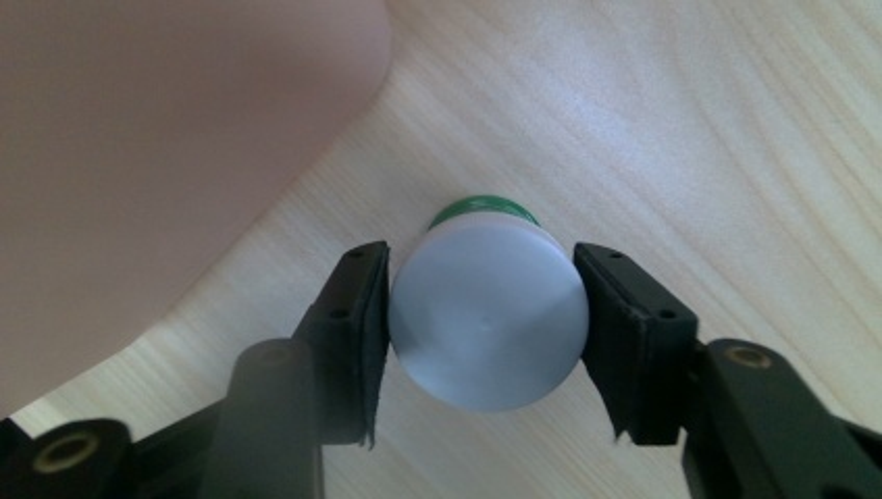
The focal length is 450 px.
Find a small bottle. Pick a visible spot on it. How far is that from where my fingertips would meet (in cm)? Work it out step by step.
Where the fingertips would meet: at (476, 275), depth ≈ 11.2 cm
Small bottle: at (487, 300), depth ≈ 8.3 cm
Ahead = object depth - fingertip depth = 8.3 - 11.2 = -2.9 cm
Right of the fingertips ≈ 0.0 cm
Down from the fingertips ≈ 0.3 cm
Total distance = sqrt(ahead^2 + right^2 + down^2) = sqrt((-2.9)^2 + 0.0^2 + 0.3^2) = 2.9 cm
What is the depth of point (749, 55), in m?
0.121
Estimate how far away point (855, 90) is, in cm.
12.1
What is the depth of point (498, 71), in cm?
12.9
